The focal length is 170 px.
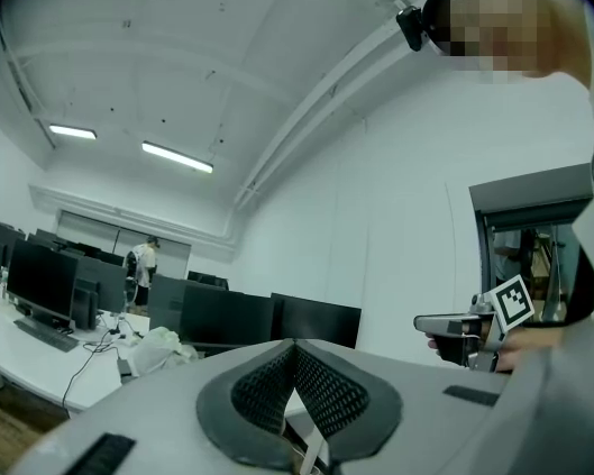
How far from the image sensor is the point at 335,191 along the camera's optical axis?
1.43 meters

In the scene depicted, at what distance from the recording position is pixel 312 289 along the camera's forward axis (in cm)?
128.6

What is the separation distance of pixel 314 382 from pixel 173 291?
129.4cm

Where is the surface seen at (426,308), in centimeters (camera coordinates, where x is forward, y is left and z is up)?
(60.2, -57.1, -29.7)

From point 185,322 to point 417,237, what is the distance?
50.00 inches

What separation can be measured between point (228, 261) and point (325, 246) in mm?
3105

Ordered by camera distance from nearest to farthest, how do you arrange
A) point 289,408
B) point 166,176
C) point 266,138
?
point 289,408
point 266,138
point 166,176

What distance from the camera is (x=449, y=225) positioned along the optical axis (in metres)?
0.62

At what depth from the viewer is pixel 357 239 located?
107.2cm

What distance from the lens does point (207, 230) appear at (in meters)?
3.41

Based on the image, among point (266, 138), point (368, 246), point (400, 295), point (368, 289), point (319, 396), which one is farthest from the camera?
point (266, 138)

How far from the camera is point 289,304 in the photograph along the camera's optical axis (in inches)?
41.91

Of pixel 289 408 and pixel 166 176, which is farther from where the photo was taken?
pixel 166 176

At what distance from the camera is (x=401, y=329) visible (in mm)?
653

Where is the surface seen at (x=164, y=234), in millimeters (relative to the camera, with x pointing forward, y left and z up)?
(3061, 2804, 132)

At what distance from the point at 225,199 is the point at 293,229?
2632mm

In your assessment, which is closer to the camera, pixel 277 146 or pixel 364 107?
pixel 364 107

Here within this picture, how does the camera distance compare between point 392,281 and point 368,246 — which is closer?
point 392,281

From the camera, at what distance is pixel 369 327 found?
788 mm

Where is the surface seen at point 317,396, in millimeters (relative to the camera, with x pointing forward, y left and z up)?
(67, -11, -84)

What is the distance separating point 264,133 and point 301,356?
2914 millimetres

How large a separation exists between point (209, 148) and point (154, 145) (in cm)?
92.7

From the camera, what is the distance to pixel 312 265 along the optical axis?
4.529ft
